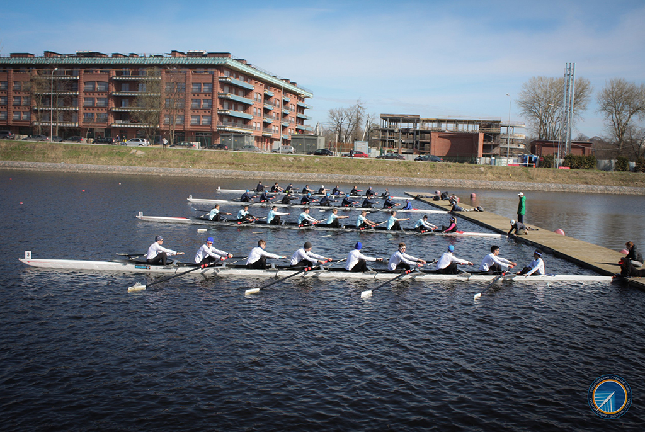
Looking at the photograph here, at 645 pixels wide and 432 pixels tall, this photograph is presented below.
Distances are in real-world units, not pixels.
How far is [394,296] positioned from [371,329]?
3732mm

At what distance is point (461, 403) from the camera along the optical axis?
35.8 feet

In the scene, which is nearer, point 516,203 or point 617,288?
point 617,288

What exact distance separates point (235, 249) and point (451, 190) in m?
52.7

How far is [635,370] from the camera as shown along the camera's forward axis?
12.8 meters

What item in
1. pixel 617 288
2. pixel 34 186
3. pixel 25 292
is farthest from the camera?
pixel 34 186

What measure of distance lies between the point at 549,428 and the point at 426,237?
21877 millimetres

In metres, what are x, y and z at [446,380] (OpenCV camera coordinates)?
(3.25, 4.30, 11.94)

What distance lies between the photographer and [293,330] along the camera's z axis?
14.7 m

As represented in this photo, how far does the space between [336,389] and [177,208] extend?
31316mm

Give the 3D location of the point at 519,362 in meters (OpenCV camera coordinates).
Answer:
(5.66, 4.21, 13.14)

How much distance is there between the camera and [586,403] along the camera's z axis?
11195mm

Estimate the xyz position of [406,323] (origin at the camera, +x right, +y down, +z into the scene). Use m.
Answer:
(2.88, 3.67, 15.63)

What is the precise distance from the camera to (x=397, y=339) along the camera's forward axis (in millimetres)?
14281

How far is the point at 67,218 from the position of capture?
3150cm

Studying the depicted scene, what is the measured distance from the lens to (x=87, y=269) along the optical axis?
19.9m

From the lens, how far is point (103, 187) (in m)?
51.2

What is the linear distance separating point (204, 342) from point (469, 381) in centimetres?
753

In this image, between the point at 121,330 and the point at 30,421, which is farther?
the point at 121,330

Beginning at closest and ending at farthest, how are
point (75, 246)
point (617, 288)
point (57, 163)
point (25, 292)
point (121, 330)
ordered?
point (121, 330)
point (25, 292)
point (617, 288)
point (75, 246)
point (57, 163)

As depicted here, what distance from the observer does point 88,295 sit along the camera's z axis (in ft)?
55.8

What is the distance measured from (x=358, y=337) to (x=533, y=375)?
5.02 meters

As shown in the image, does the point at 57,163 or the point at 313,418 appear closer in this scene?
the point at 313,418
